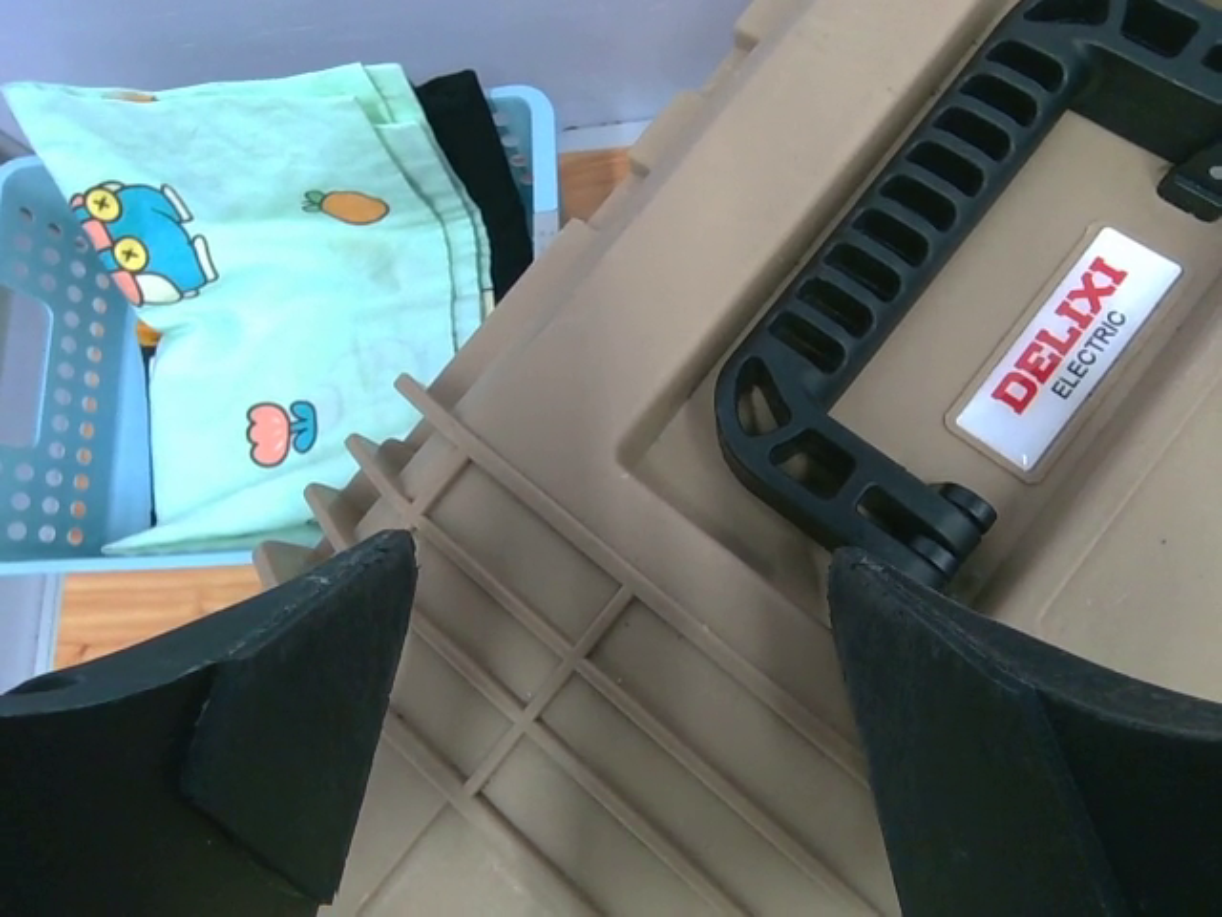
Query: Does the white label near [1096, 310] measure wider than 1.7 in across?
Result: nope
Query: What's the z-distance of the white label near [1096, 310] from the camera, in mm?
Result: 168 mm
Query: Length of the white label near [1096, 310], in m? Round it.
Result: 0.06 m
